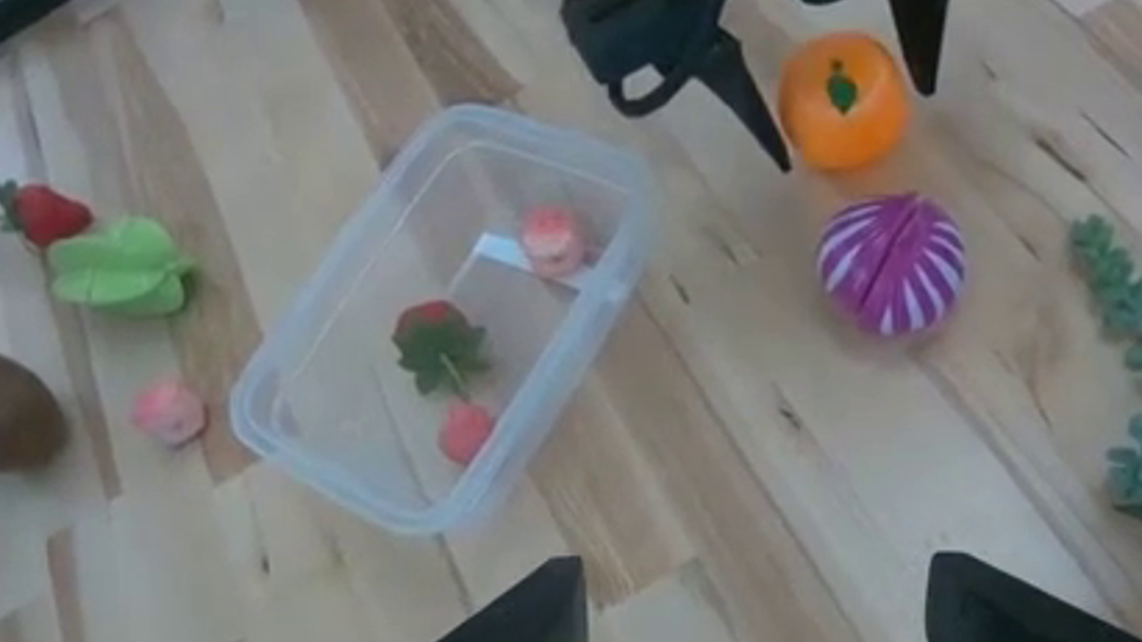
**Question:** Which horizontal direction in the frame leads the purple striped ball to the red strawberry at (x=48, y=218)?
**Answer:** left

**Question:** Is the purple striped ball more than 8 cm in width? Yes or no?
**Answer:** no

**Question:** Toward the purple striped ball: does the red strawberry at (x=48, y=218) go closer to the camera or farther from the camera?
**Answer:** closer

